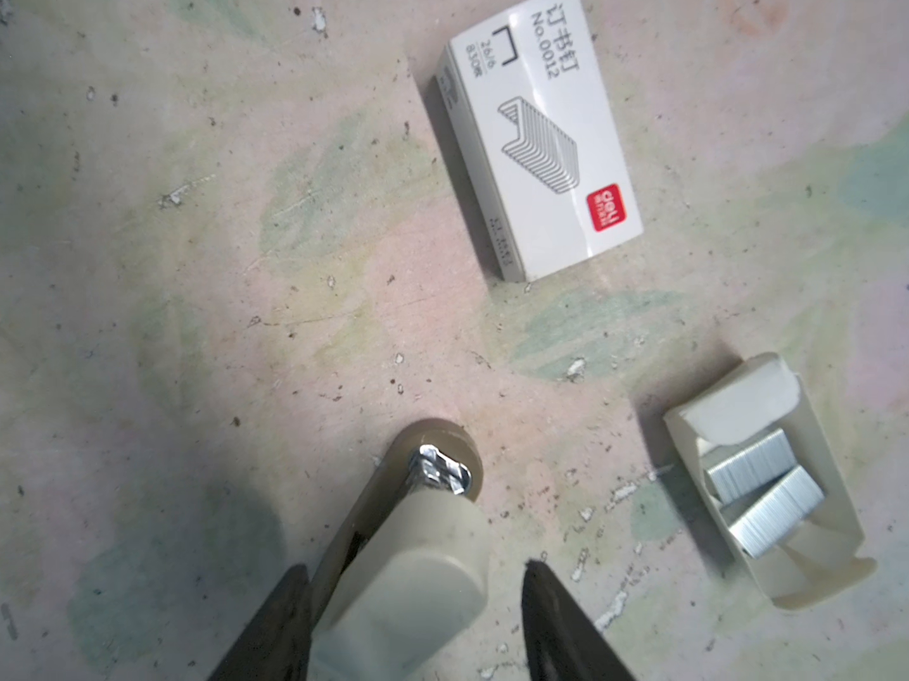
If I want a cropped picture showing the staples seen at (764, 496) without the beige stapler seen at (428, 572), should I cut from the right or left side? Left.
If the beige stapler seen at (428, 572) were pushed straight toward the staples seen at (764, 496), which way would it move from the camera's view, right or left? Right.
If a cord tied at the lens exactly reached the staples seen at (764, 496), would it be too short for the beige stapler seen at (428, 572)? No.
